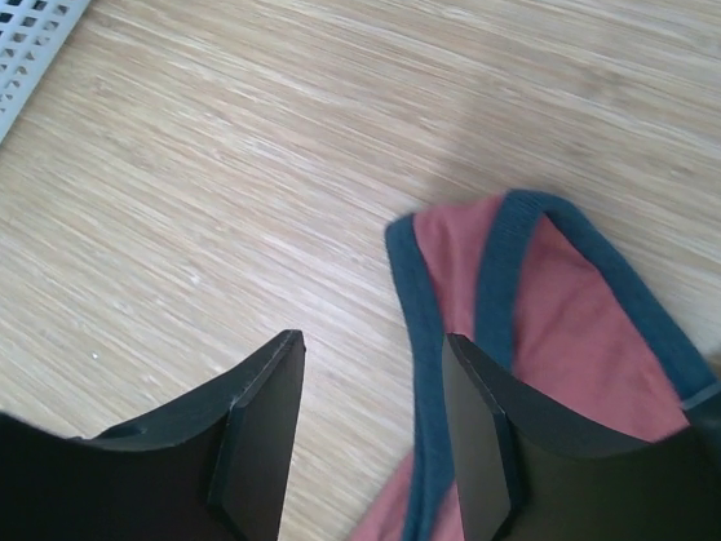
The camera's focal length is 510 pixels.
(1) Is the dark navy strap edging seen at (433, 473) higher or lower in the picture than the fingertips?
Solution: lower
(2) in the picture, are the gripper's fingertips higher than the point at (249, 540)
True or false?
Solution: true
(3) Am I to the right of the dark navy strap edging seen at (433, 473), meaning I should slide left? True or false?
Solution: false
